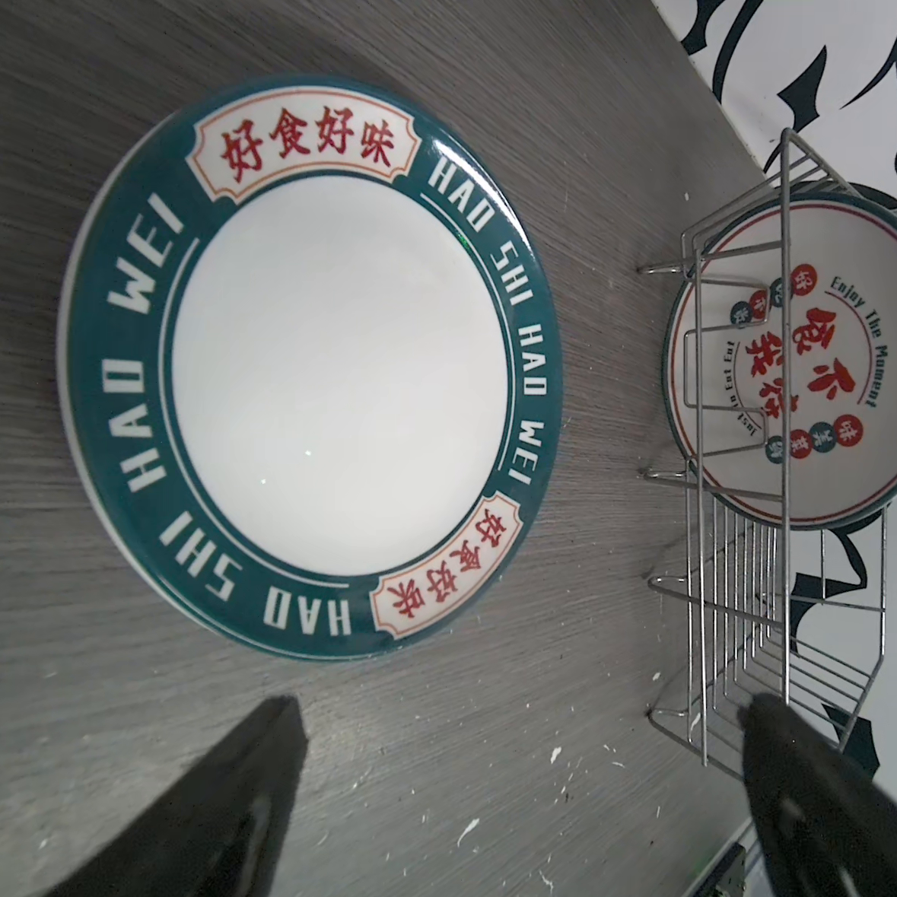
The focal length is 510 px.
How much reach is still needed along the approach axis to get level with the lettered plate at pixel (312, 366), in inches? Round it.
Approximately 5 in
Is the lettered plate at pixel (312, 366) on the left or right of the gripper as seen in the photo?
Left
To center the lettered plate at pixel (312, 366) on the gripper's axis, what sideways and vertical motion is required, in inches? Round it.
3 in to the left, 1 in up
